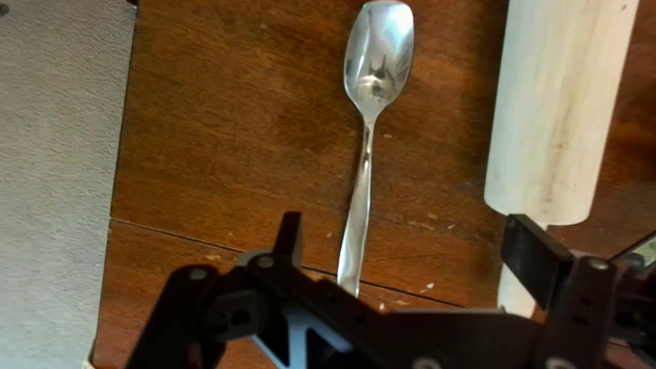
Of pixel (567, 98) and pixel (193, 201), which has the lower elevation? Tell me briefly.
It's pixel (193, 201).
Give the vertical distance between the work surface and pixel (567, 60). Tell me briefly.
It's 5.4 cm up.
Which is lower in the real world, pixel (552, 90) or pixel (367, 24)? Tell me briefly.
Pixel (367, 24) is lower.
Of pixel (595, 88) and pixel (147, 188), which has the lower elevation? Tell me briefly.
It's pixel (147, 188).
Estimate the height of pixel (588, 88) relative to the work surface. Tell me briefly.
Its height is 5.8 cm.
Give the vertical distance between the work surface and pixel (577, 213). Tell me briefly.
It's 5.8 cm up.
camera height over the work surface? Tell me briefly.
The camera is at 24.2 cm.
